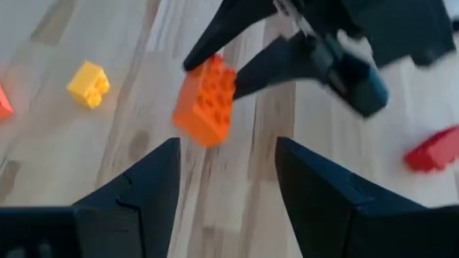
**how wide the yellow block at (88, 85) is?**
31 millimetres

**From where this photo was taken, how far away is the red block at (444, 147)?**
280 millimetres

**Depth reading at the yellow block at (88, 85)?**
262 millimetres

